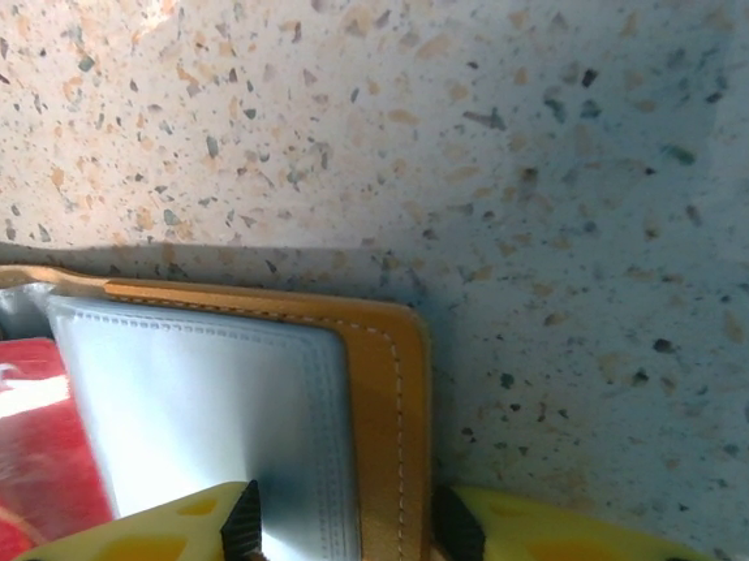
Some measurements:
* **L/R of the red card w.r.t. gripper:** left
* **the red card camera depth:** 11 centimeters
